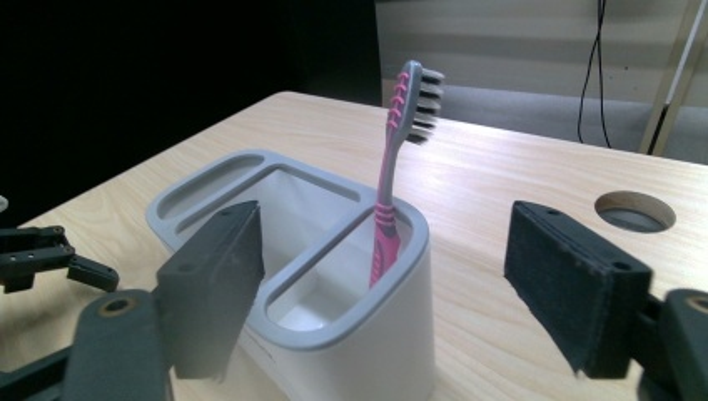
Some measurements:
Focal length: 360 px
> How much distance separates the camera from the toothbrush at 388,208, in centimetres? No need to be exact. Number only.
15
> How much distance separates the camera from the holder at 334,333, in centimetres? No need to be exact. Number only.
11
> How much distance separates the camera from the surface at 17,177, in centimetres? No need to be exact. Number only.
90
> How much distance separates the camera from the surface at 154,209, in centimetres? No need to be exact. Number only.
19
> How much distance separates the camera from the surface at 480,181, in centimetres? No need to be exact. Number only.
34
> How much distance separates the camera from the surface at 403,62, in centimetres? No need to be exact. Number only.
169
